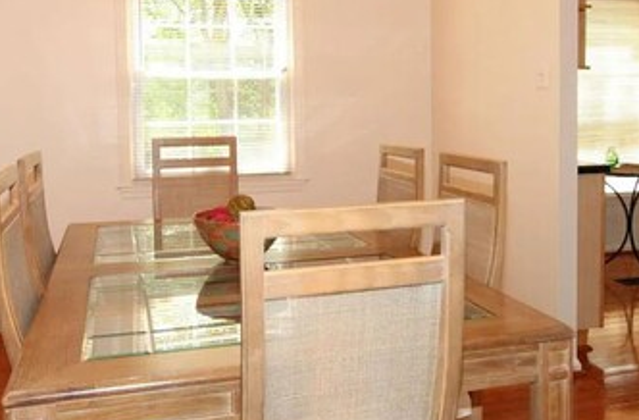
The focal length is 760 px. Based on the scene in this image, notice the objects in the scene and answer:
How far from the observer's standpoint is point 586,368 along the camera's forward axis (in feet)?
11.7

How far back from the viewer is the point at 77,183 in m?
4.12

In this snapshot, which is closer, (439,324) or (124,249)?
(439,324)

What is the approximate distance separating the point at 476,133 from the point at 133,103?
1.88 metres

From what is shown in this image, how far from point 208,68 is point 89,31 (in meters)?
0.67

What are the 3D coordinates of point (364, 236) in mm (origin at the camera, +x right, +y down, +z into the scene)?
(154, 87, 2622)

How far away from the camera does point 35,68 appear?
3988mm

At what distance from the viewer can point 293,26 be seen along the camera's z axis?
4.35m

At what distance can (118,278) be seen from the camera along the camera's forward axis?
6.79ft

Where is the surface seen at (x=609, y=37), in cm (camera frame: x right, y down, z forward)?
(230, -137, 604)

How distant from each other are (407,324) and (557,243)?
2414 millimetres

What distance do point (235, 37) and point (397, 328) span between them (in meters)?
3.34

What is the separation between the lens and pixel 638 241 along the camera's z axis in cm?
633

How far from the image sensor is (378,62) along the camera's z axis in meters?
4.54

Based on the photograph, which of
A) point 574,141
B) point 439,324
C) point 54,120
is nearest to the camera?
point 439,324

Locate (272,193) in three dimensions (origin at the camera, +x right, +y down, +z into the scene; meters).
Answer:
(-0.28, -0.10, 4.44)

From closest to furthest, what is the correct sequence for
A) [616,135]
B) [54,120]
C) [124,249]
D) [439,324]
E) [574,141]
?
[439,324]
[124,249]
[574,141]
[54,120]
[616,135]

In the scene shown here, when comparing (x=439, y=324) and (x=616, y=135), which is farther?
(x=616, y=135)

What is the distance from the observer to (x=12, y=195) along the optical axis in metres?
2.01

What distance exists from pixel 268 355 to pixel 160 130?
3.25 meters

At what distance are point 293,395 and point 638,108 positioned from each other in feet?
18.8

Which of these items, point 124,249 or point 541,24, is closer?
point 124,249

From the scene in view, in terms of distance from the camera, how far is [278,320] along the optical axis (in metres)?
1.14
